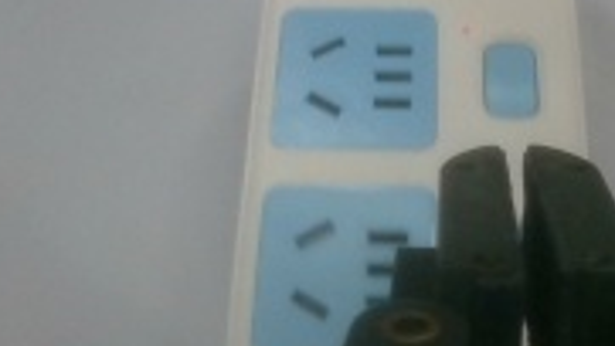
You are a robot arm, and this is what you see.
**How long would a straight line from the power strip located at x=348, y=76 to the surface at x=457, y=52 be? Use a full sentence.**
Between the power strip located at x=348, y=76 and the surface at x=457, y=52, the distance is 0.024 meters.

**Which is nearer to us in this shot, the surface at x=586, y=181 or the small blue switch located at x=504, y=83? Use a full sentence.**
When the surface at x=586, y=181 and the small blue switch located at x=504, y=83 are compared by distance to the camera, the closer is the surface at x=586, y=181.

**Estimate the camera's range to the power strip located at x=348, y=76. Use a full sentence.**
The z-distance from the camera to the power strip located at x=348, y=76 is 0.160 meters.

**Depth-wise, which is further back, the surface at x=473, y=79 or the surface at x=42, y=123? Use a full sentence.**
Depth comparison of the surface at x=473, y=79 and the surface at x=42, y=123: the farther is the surface at x=42, y=123.

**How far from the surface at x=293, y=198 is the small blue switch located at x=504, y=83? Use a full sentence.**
The distance separating the small blue switch located at x=504, y=83 and the surface at x=293, y=198 is roughly 0.051 meters.

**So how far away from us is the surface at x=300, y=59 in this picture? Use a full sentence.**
The depth of the surface at x=300, y=59 is 0.163 meters.

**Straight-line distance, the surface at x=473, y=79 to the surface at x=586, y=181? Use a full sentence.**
In the real scene, the surface at x=473, y=79 and the surface at x=586, y=181 are separated by 0.072 meters, point to point.

